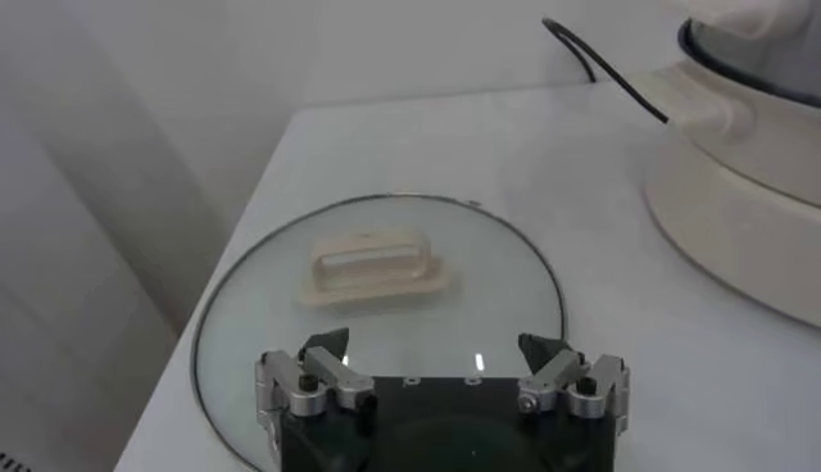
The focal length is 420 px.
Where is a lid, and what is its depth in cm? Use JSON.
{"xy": [408, 269], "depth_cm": 31.3}
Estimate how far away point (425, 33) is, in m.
0.58
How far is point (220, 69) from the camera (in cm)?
60.1
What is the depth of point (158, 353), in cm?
70.8
